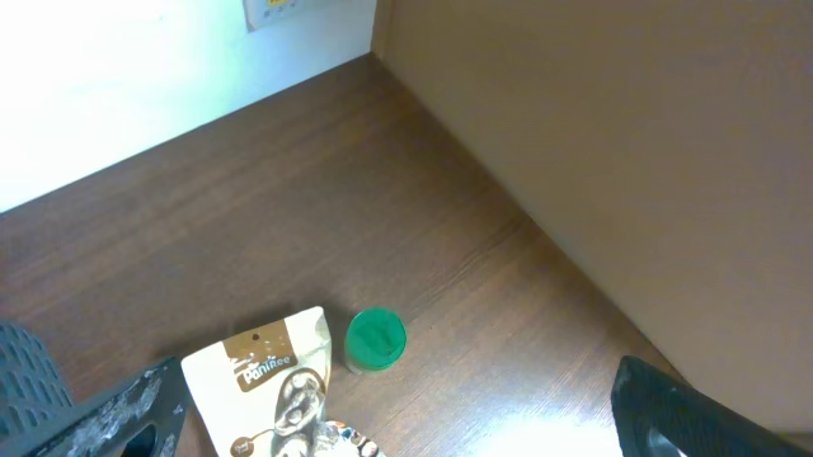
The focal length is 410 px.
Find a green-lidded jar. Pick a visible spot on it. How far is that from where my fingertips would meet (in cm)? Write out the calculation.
Where the fingertips would meet: at (402, 378), depth ≈ 9.5 cm
Green-lidded jar: at (376, 331), depth ≈ 45.3 cm
Forward = object depth - fingertip depth = 45.3 - 9.5 = 35.8 cm
Right of the fingertips ≈ -2.9 cm
Down from the fingertips ≈ 8.0 cm
Total distance = √(forward² + right² + down²) = √(35.8² + (-2.9)² + 8.0²) = 36.8 cm
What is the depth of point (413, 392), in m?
0.511
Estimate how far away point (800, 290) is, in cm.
41.8
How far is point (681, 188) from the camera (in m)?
0.459
